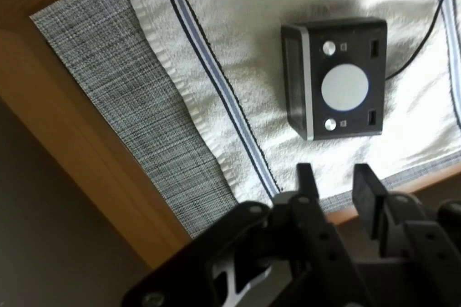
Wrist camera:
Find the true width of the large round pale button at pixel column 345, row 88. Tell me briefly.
Just about 4.0 cm.

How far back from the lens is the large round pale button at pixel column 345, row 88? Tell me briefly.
About 27.7 cm from the camera.

